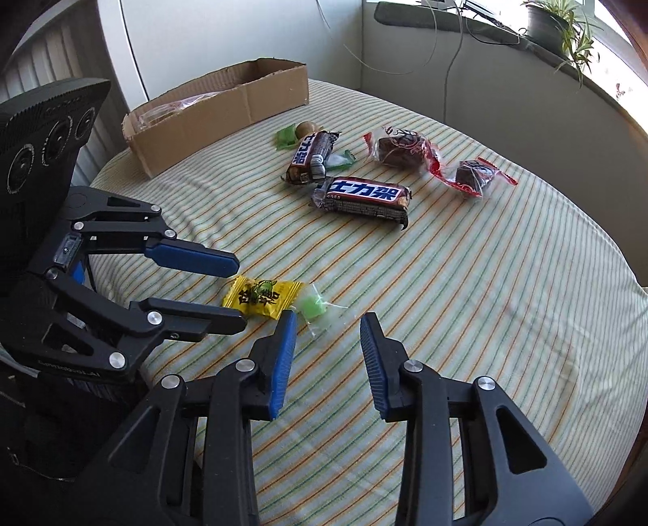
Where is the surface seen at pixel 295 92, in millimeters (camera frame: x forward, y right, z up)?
(288, -42, 223)

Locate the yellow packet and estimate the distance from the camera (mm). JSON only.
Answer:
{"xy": [261, 297], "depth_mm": 139}

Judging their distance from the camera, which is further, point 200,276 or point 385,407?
point 200,276

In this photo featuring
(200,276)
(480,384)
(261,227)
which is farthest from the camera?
(261,227)

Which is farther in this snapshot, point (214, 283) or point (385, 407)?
point (214, 283)

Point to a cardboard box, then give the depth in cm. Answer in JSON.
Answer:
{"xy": [218, 109], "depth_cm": 23.4}

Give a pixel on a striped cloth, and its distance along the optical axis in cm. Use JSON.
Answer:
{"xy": [506, 283], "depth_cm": 14.8}

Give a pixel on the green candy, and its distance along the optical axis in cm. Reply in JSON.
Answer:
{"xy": [312, 306], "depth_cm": 13.5}

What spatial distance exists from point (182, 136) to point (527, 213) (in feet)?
1.235

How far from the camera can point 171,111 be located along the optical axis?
0.699ft

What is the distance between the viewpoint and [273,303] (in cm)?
13.7

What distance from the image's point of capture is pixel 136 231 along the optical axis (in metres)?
0.114

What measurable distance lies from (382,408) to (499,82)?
0.659 m

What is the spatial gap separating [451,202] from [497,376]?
148 millimetres

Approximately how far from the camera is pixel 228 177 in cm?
21.9

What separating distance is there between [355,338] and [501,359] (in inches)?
3.84

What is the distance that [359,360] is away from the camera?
0.419 ft

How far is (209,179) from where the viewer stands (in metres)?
0.220

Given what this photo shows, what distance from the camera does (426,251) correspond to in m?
0.170

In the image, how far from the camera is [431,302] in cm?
14.7

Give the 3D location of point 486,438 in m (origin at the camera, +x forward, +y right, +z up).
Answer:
(0.044, 0.044, -0.051)
